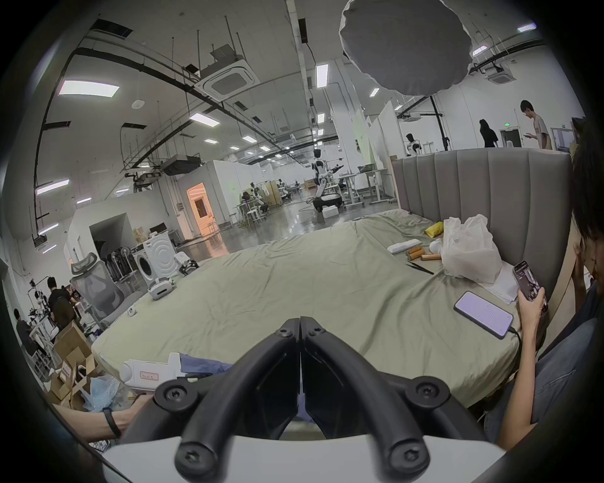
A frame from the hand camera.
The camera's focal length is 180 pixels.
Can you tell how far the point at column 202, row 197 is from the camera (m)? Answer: 6.91 m
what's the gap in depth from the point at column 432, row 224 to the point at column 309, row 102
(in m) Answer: 5.00 m
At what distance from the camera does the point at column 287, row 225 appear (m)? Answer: 4.28 m
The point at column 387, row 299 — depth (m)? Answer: 0.44 m
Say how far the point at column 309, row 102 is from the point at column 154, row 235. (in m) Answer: 7.00 m
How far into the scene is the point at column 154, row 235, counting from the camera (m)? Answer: 2.34 m
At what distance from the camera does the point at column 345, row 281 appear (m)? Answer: 0.59 m
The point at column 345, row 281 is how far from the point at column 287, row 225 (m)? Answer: 3.77 m
